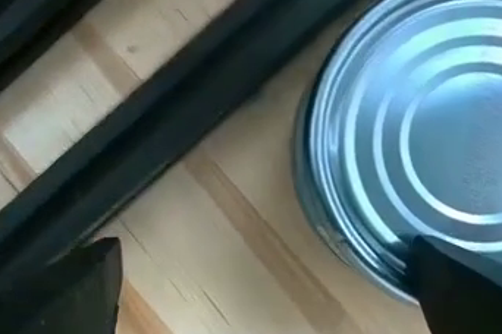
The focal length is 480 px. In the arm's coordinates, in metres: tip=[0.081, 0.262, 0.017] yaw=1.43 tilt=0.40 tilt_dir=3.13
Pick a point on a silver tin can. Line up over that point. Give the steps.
Silver tin can: pixel (495, 136)
Spot straight below the gripper: (268, 242)
Offset right in the image ≈ 0.048 m
Offset up in the image ≈ 0.026 m
Image right, in the arm's axes = (cos(yaw), sin(yaw)) = (cos(1.43), sin(1.43)) = (0.140, 0.990)
Image up, in the arm's axes = (-sin(yaw), cos(yaw)) = (-0.990, 0.140)
Move = offset right × image right + offset up × image up = 0.048 × (0.140, 0.990) + 0.026 × (-0.990, 0.140) = (-0.019, 0.051) m
New position = tip + move = (0.081, 0.262) + (-0.019, 0.051) = (0.062, 0.313) m
Distance to move = √((-0.019)² + 0.051²) = 0.054 m
Lined up before moving (within 0.02 m)? 0.054 ≥ 0.02, so no
